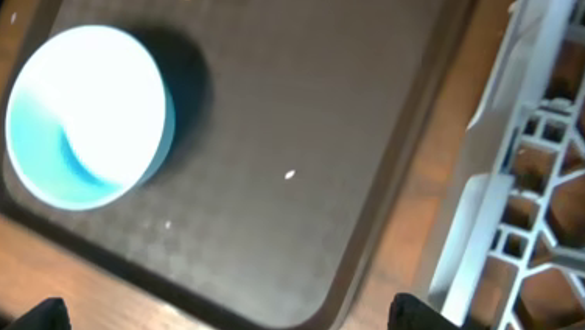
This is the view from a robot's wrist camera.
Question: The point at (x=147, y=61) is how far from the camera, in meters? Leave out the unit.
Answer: 0.311

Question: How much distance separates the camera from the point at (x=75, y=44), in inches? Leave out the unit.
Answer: 12.7

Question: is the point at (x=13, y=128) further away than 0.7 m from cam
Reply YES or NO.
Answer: NO

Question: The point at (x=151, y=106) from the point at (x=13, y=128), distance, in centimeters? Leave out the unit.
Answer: 9.7

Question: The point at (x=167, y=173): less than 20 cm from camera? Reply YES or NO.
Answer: NO

